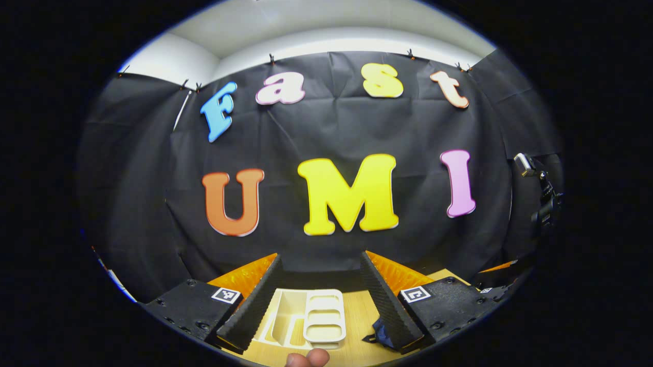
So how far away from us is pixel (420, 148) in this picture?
19.1 inches
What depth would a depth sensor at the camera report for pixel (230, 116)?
21.3 inches
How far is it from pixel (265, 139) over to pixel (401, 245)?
25.9 inches
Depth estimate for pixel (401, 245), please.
19.8 inches
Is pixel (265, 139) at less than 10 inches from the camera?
No
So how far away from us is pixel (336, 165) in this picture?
20.4 inches
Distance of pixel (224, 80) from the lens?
21.5 inches
